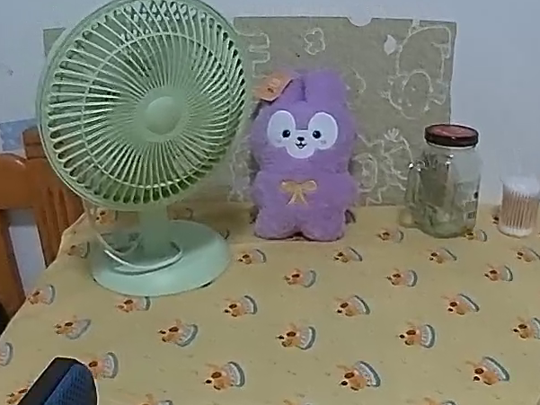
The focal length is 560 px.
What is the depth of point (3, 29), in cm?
68.2
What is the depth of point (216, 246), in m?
0.662
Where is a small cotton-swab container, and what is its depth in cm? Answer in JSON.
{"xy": [519, 204], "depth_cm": 72.0}
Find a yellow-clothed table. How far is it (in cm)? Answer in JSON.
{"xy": [315, 386], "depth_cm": 45.3}
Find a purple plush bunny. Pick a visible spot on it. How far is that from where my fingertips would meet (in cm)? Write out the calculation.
Where the fingertips would meet: at (320, 350), depth ~ 13.1 cm
Purple plush bunny: at (303, 167), depth ~ 69.2 cm
Ahead = object depth - fingertip depth = 69.2 - 13.1 = 56.1 cm
Right of the fingertips ~ -2.3 cm
Down from the fingertips ~ -8.3 cm
Straight-line distance = sqrt(ahead**2 + right**2 + down**2) = sqrt(56.1**2 + (-2.3)**2 + (-8.3)**2) = 56.8 cm
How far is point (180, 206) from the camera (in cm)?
79.4
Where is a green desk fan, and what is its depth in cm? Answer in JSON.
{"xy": [145, 138], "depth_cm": 48.1}
